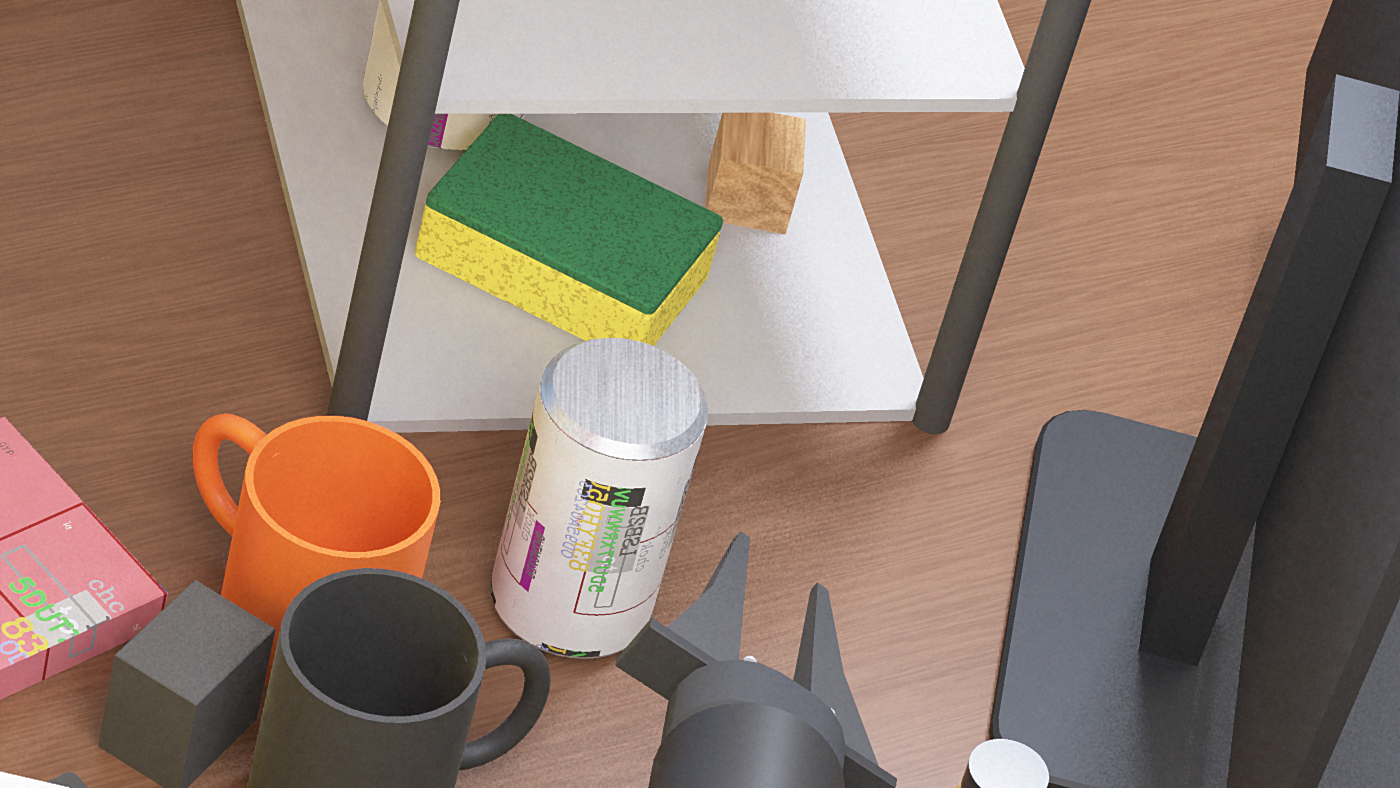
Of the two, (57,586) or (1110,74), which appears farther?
(1110,74)

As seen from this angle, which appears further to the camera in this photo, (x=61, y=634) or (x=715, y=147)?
(x=715, y=147)

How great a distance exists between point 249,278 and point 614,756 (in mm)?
289

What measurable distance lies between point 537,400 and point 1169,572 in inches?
10.76

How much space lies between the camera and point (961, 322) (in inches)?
82.19

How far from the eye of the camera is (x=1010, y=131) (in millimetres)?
2019

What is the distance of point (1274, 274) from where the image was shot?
6.343 feet

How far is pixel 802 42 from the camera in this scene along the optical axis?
6.588 ft

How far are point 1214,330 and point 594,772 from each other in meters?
0.413

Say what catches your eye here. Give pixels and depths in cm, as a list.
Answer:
- mug [384, 671]: 190.8 cm
- block [756, 169]: 216.9 cm

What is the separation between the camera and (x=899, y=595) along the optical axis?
2060 millimetres

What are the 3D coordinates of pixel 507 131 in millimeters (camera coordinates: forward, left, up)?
(2150, 82, 112)

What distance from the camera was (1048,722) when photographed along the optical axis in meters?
2.011

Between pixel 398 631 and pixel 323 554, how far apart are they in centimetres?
4.1

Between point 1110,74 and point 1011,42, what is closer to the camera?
point 1011,42

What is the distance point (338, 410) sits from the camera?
2042mm

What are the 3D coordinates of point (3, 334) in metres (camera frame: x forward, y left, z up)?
(2.063, 0.286, 0.024)

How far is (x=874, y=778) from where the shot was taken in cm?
176.4
